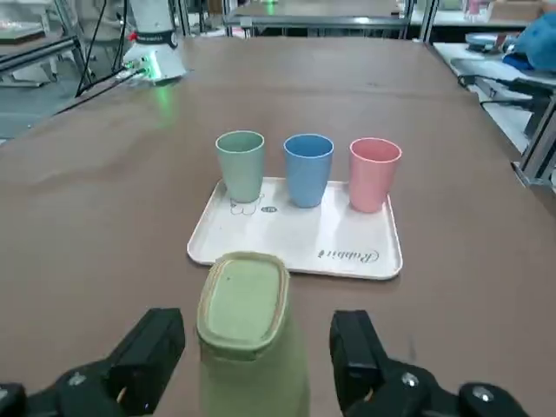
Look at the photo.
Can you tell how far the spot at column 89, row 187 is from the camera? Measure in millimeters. About 631 millimeters.
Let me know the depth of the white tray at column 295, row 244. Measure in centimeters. The camera is 50.2 centimeters from the white tray at column 295, row 244.
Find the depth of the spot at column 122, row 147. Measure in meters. 0.758 meters.
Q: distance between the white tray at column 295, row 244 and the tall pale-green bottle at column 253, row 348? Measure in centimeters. I get 36.9 centimeters.
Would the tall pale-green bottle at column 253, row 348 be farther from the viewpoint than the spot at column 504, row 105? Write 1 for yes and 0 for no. 0
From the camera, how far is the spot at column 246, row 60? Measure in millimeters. Close to 1325 millimeters.
